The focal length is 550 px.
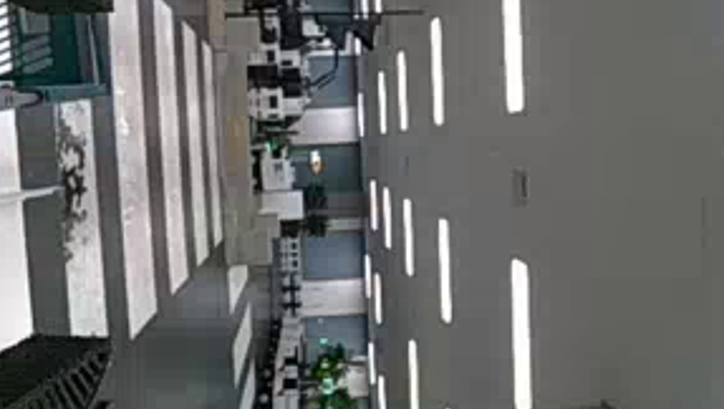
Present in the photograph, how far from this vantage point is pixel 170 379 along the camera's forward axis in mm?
3900

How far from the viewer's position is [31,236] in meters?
2.014

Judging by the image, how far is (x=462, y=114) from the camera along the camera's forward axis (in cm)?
568.6

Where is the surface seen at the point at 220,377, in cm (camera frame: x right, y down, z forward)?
(-155.1, 188.8, 597.5)

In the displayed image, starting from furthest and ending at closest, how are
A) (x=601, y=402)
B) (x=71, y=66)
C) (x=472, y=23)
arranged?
1. (x=472, y=23)
2. (x=601, y=402)
3. (x=71, y=66)

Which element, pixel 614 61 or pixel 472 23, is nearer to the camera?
pixel 614 61

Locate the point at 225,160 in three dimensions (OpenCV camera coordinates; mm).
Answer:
(-1741, -566, 6851)

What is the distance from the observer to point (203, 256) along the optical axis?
526.2 cm

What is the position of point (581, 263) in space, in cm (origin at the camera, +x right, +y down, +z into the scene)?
(132.1, 35.5, 344.9)

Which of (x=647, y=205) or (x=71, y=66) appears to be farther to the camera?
(x=647, y=205)

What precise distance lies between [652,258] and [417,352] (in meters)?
6.249

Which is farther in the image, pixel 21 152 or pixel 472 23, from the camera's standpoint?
pixel 472 23

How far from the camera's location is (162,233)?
3863 mm

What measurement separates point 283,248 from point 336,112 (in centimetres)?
321.7

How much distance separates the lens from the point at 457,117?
19.342ft

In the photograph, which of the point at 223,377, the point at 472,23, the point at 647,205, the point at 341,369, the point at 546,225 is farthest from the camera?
the point at 341,369

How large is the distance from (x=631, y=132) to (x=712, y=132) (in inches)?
21.74

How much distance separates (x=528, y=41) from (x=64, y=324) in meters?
3.462

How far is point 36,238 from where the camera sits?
2.042 meters

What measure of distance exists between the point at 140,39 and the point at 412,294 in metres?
6.203

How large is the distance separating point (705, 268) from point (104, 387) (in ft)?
9.206

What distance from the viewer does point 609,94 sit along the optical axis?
9.866 ft

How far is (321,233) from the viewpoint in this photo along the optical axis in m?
11.910
